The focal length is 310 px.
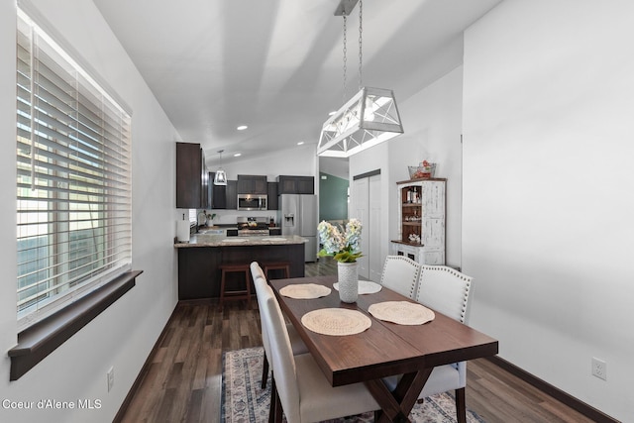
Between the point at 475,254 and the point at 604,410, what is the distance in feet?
4.13

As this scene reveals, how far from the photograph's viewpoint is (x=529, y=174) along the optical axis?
2.28 metres

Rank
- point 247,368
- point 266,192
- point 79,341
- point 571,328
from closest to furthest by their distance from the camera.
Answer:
point 79,341
point 571,328
point 247,368
point 266,192

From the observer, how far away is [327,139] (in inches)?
107

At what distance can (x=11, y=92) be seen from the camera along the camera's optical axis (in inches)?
39.5

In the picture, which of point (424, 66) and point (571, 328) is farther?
point (424, 66)

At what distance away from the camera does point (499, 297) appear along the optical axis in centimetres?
254

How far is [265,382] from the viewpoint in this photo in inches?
90.1

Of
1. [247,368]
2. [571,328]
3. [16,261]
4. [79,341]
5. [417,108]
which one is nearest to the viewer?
[16,261]

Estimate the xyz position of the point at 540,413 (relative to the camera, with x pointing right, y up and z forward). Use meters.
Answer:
(1.42, -1.28, 1.96)

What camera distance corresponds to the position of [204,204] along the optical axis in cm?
486

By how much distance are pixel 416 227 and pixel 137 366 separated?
11.1 ft

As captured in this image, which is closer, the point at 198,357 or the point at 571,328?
the point at 571,328

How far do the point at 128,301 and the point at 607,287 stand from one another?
3.07m

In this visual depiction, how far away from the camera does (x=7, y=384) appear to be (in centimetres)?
99

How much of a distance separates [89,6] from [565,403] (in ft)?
12.1

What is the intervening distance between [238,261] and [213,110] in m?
2.13

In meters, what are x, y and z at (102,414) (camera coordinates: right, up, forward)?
(-1.17, -1.11, 1.68)

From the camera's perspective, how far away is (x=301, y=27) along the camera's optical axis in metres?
2.30

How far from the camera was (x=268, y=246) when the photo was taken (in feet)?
15.5

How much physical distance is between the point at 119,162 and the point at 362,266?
452 cm

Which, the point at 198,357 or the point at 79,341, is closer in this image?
the point at 79,341

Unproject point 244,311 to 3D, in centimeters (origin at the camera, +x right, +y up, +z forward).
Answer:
(-95, -131, 403)
